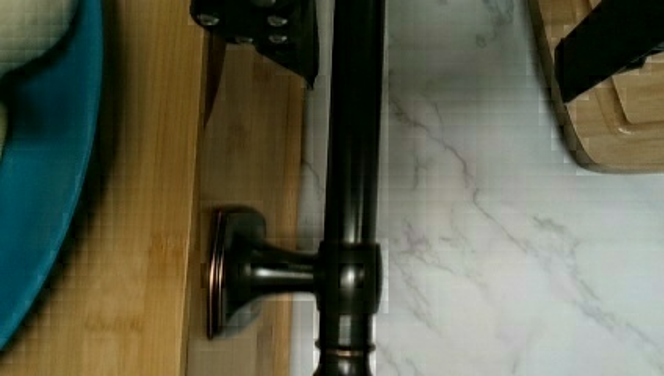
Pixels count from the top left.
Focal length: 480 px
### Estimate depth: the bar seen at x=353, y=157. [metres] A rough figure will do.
0.19 m

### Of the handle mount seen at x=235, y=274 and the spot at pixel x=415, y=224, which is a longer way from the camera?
the spot at pixel x=415, y=224

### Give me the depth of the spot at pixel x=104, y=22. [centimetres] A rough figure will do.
17 cm

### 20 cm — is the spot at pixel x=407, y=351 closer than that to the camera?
no

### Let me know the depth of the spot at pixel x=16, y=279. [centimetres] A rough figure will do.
15 cm

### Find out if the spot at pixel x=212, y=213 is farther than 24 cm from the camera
no

